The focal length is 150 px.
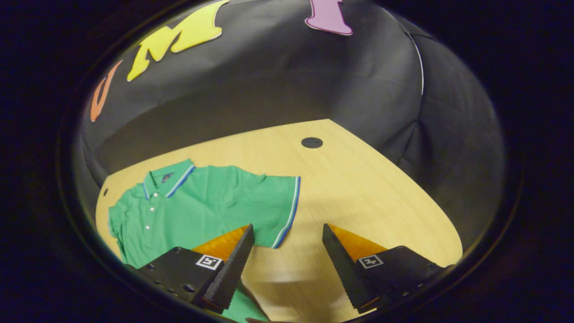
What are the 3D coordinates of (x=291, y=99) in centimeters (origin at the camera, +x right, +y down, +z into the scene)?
(1.0, -20.9, 36.1)

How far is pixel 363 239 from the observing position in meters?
0.096

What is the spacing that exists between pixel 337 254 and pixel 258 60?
1.363 ft

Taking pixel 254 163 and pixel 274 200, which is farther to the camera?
pixel 254 163

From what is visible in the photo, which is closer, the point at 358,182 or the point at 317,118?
the point at 358,182

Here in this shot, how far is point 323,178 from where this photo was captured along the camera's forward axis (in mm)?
242

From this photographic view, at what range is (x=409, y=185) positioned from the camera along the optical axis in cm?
20.6

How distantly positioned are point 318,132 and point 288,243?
31.7 centimetres

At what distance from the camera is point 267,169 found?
0.268m

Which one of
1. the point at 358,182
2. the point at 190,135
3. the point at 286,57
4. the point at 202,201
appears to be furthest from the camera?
the point at 190,135

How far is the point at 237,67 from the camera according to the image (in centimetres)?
25.0

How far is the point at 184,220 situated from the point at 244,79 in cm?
36.3

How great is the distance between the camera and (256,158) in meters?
0.299

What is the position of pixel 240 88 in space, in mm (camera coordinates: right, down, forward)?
(-119, -220, 297)

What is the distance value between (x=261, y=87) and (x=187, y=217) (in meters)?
0.361

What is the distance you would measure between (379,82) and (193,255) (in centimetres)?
58.4

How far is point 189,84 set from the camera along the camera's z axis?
23.8 centimetres

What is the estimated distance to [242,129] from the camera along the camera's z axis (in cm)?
39.7

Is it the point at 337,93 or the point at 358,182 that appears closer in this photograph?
the point at 358,182

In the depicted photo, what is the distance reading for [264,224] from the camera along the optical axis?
0.552 ft

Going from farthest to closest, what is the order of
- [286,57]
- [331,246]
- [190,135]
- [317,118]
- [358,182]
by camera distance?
[317,118] → [190,135] → [286,57] → [358,182] → [331,246]

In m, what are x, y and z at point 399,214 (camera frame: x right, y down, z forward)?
(0.179, 0.088, 0.166)

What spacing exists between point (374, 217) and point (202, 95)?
46.2 cm
